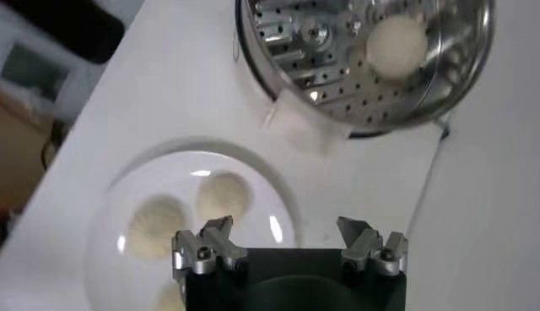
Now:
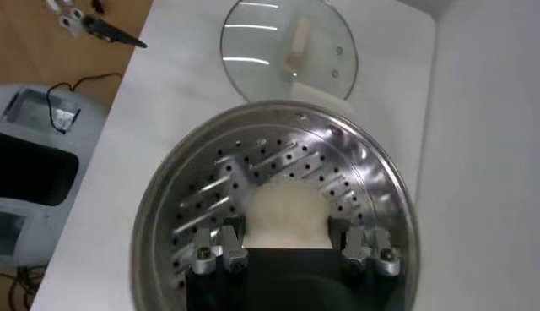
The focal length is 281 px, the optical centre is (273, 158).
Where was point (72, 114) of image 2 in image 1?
out of view
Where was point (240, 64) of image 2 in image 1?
out of view
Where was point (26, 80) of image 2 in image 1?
out of view
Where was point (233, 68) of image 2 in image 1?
out of view
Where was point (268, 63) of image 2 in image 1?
out of view
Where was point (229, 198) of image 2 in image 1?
out of view
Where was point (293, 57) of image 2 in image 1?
out of view
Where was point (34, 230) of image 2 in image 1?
[75, 83]
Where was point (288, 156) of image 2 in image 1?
out of view
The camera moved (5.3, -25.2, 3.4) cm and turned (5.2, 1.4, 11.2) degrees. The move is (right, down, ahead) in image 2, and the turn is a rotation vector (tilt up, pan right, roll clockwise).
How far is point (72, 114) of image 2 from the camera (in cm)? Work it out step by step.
Match in image 1: out of view, so can't triangulate
Estimated depth ≈ 95.8 cm
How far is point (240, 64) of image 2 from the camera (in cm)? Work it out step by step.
Match in image 1: out of view, so can't triangulate
Estimated depth ≈ 53.1 cm
